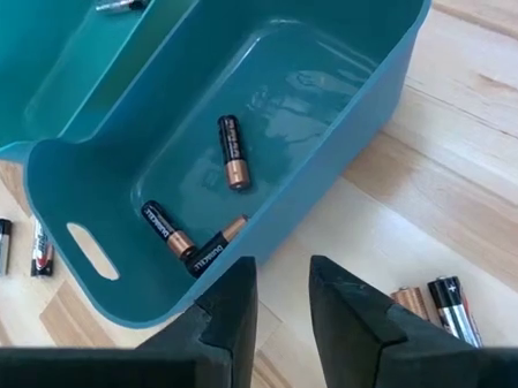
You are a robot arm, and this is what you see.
### Is the dark Duracell battery at (156, 217) less than 400 mm away from the gripper tips or not? (Y/N)
Y

